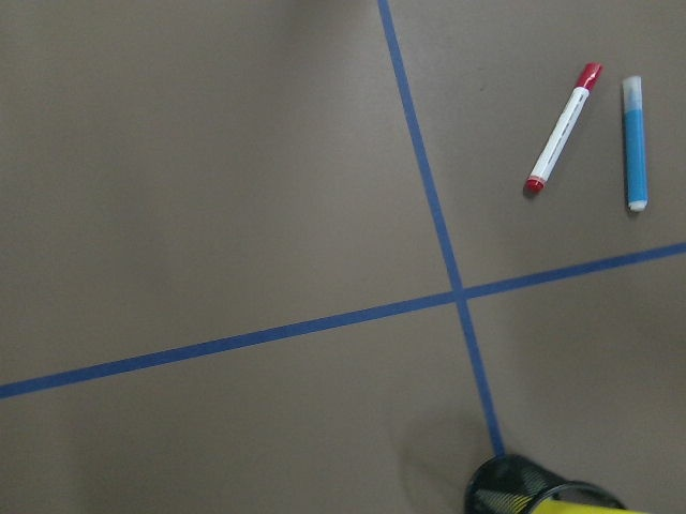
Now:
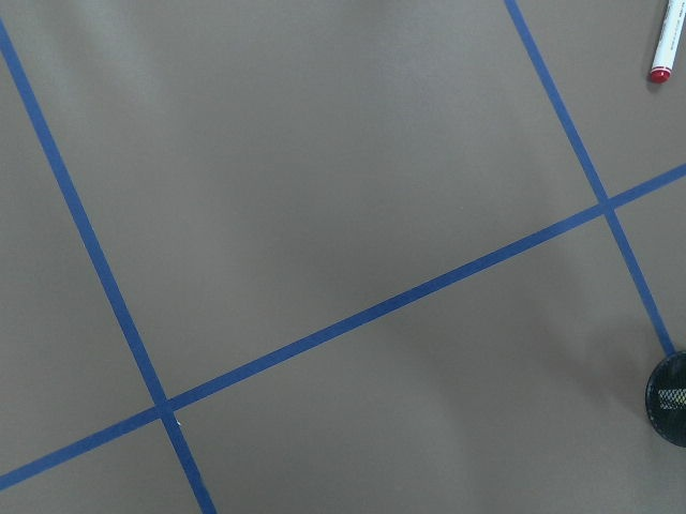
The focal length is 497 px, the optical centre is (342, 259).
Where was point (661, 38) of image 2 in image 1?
[543, 152]
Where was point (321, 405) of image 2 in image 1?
[129, 431]
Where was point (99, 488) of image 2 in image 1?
out of view
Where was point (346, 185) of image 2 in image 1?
[210, 224]
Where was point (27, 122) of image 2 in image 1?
out of view
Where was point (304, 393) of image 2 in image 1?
[116, 416]
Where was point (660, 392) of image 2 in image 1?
[481, 492]
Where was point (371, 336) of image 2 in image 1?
[197, 373]
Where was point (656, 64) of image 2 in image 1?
[533, 174]
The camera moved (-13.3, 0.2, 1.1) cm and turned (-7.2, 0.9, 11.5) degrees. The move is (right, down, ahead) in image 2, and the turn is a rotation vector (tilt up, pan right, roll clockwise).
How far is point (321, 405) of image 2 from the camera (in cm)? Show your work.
Match in image 1: (129, 431)
Lens distortion: small
Corrected for the turn = (129, 431) rotated by (7.2, -0.9, -11.5) degrees = (160, 403)
Disparity in x = 160 - 321 = -161 px
Pixels from centre = 160 - 342 = -182 px
Depth = (focal length * move right - pixels from centre * move ahead) / disparity = (497 * (-13.3) - (-182) * 1.1) / (-161) = (-6610.1 - (-200.2)) / (-161) = -6409.9 / (-161) = 39.8 cm
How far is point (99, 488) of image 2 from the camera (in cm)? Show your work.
Match in image 1: out of view, so can't triangulate
Estimated depth: about 37.9 cm
